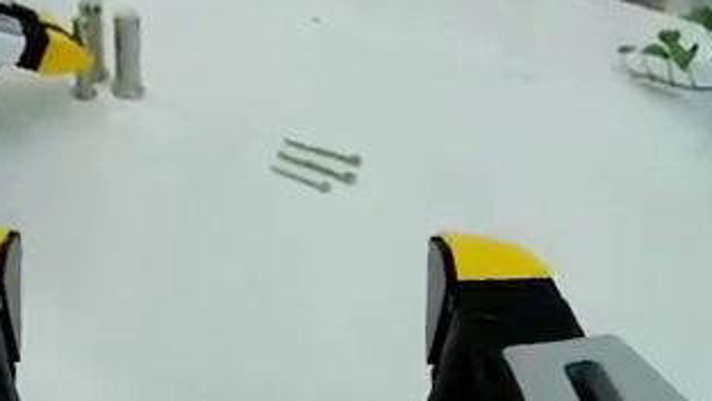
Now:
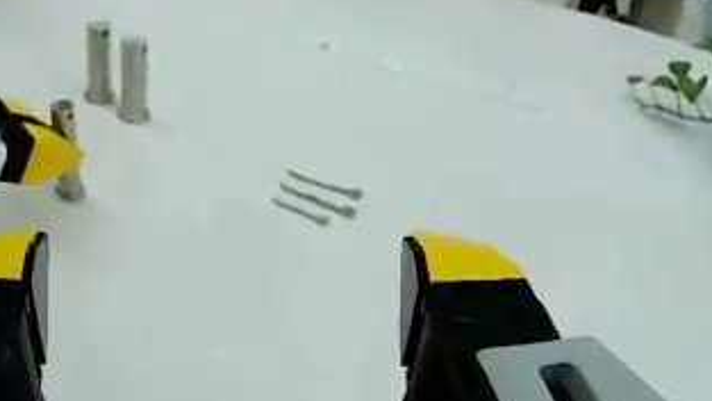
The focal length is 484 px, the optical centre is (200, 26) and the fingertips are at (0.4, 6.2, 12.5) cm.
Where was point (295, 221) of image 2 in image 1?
[294, 187]
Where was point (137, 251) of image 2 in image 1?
[135, 221]
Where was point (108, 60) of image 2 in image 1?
[100, 37]
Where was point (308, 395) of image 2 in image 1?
[315, 363]
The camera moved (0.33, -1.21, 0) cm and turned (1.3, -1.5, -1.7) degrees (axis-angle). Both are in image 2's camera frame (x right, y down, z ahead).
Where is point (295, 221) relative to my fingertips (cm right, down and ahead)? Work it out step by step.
Match in image 1: (294, 187)
Lens distortion: too large to triangulate
Depth ≈ 26.6 cm
Right of the camera ≈ 5.6 cm
Down from the camera ≈ 11.5 cm
From the fingertips = (right, down, depth) − fingertips = (5.6, 11.5, 26.6) − (0.4, 6.2, 12.5) = (5.2, 5.3, 14.1) cm
Between the fingers? no
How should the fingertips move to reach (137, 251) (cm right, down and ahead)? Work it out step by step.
Match in image 1: (135, 221)
Lens distortion: too large to triangulate
Depth ≈ 23.5 cm
Right of the camera ≈ -3.3 cm
Down from the camera ≈ 11.9 cm
From the fingertips = (right, down, depth) − fingertips = (-3.3, 11.9, 23.5) − (0.4, 6.2, 12.5) = (-3.7, 5.7, 11.0) cm
Between the fingers? no
